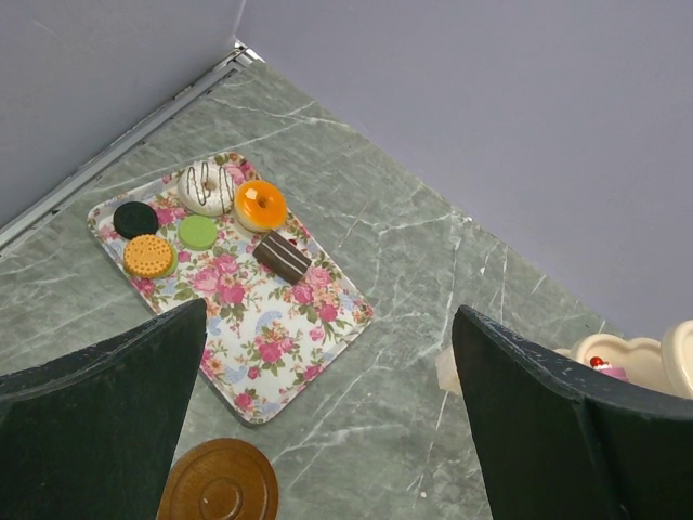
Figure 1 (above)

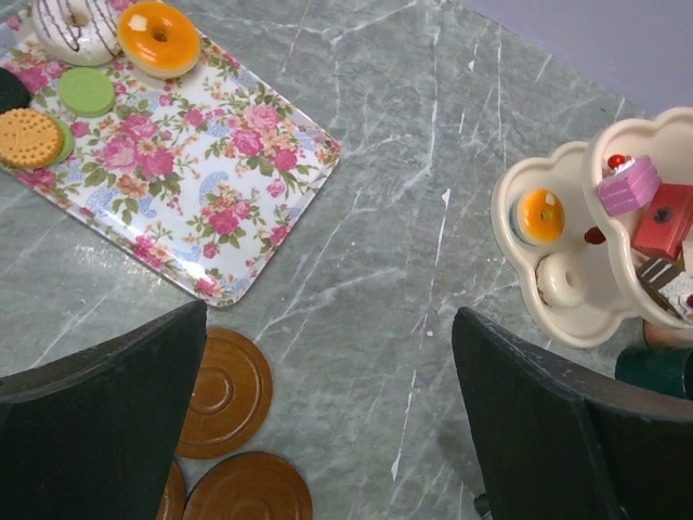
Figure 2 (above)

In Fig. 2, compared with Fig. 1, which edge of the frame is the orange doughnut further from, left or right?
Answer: left
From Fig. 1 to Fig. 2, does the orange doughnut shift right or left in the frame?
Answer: right
